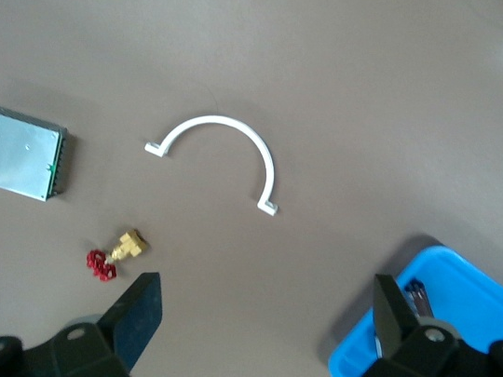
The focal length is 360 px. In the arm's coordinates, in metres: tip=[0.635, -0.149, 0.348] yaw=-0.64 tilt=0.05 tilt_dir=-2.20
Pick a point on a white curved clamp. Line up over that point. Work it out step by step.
White curved clamp: at (159, 149)
Spot straight below the gripper: (282, 166)
Offset right in the picture ≈ -0.166 m
Offset up in the picture ≈ 0.030 m
Picture right, in the arm's axes = (cos(yaw), sin(yaw)) = (cos(-0.64), sin(-0.64)) = (0.802, -0.597)
Picture up, in the arm's axes = (-sin(yaw), cos(yaw)) = (0.597, 0.802)
Move = offset right × picture right + offset up × picture up = -0.166 × (0.802, -0.597) + 0.030 × (0.597, 0.802) = (-0.115, 0.123) m
New position = tip + move = (0.635, -0.149) + (-0.115, 0.123) = (0.520, -0.026) m
Length of the move = √((-0.115)² + 0.123²) = 0.168 m
Lined up before the move (within 0.02 m)? 0.168 ≥ 0.02, so no
